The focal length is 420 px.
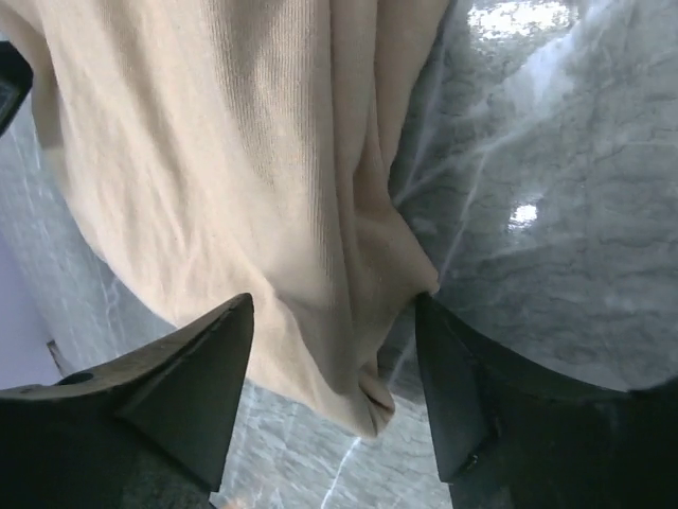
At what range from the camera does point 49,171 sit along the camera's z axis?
0.359 metres

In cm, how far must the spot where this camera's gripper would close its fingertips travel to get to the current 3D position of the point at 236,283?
4.6

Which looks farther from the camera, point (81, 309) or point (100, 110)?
point (81, 309)

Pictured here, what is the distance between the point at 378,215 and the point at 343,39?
5.0cm

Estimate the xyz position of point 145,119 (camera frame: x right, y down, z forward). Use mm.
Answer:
(-82, -54, 168)

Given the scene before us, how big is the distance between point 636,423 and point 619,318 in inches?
3.26

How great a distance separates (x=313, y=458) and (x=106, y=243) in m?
0.174

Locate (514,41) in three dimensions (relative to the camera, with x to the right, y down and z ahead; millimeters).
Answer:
(40, -51, 100)

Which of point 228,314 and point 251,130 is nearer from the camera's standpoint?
point 251,130

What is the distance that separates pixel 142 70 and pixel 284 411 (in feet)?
0.646

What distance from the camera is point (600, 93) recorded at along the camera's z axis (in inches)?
3.67

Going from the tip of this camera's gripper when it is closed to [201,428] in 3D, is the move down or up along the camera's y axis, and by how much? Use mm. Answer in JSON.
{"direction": "down", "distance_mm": 24}

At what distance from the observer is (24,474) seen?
0.166 feet

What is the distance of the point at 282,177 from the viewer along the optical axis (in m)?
0.105

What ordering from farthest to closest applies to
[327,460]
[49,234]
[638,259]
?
1. [49,234]
2. [327,460]
3. [638,259]

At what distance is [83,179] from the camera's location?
0.223 metres

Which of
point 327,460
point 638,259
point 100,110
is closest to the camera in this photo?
point 638,259

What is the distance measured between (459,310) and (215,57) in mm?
105

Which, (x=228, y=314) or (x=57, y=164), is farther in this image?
(x=57, y=164)

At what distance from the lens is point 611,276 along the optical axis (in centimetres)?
10.7

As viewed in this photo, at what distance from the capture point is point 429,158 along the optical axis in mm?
126

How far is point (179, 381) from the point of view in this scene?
0.086 m

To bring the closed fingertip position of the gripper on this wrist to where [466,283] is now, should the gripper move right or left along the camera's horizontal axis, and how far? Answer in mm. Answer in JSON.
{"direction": "right", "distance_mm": 44}

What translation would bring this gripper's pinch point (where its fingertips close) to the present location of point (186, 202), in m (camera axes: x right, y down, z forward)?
(-0.062, -0.040, 0.027)

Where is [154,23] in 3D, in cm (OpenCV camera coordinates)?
(-6.9, -8.2, 14.8)

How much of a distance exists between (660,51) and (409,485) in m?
0.196

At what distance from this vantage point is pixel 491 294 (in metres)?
0.131
